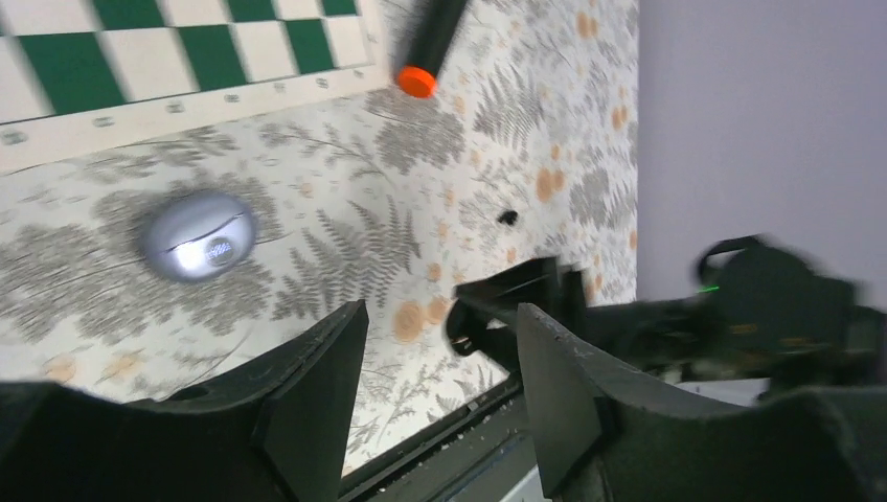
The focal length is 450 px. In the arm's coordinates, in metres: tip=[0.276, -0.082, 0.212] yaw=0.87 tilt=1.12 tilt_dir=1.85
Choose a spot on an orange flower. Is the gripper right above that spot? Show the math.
Orange flower: at (408, 316)
Going straight down, the gripper lands at: (215, 280)
Error right in the image ≈ 0.185 m
Error up in the image ≈ -0.047 m
Image right, in the arm's axes = (cos(yaw), sin(yaw)) = (cos(0.87), sin(0.87)) = (0.645, 0.764)
Image up, in the arm's axes = (-sin(yaw), cos(yaw)) = (-0.764, 0.645)
Move = error right × image right + error up × image up = 0.185 × (0.645, 0.764) + (-0.047) × (-0.764, 0.645) = (0.155, 0.111) m
Goal = tip + move = (0.276, -0.082) + (0.155, 0.111) = (0.431, 0.029) m
Length of the move = √(0.155² + 0.111²) = 0.191 m
Lined up (within 0.02 m)? 0.191 ≥ 0.02, so no
